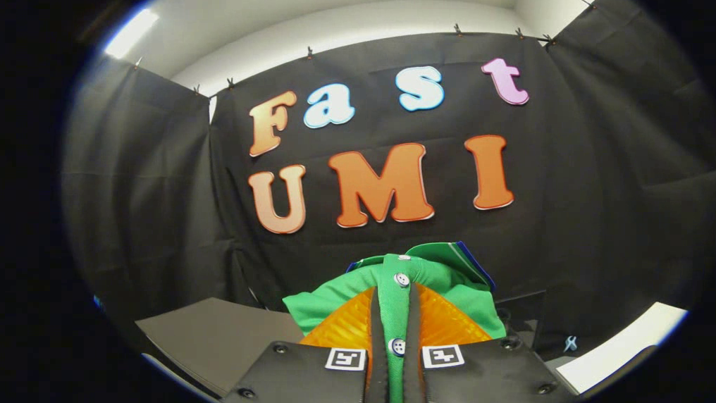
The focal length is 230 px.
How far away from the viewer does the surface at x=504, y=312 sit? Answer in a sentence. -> Relative to the camera, the surface at x=504, y=312 sits at a depth of 30.1 centimeters.
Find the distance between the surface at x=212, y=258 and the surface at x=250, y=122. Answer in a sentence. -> Measured point to point, the surface at x=212, y=258 and the surface at x=250, y=122 are 84.8 centimeters apart.
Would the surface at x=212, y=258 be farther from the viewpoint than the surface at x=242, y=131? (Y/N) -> N
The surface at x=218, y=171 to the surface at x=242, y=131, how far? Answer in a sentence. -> Between the surface at x=218, y=171 and the surface at x=242, y=131, the distance is 29.2 centimeters.
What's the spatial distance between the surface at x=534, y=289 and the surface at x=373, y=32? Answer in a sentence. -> A string stretched from the surface at x=534, y=289 to the surface at x=373, y=32 would measure 173.8 centimeters.
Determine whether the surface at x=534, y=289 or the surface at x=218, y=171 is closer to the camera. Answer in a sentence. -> Between the surface at x=534, y=289 and the surface at x=218, y=171, the one that comes first in depth is the surface at x=534, y=289.
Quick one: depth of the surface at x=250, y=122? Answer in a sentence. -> From the lens, the surface at x=250, y=122 is about 113.6 centimeters away.
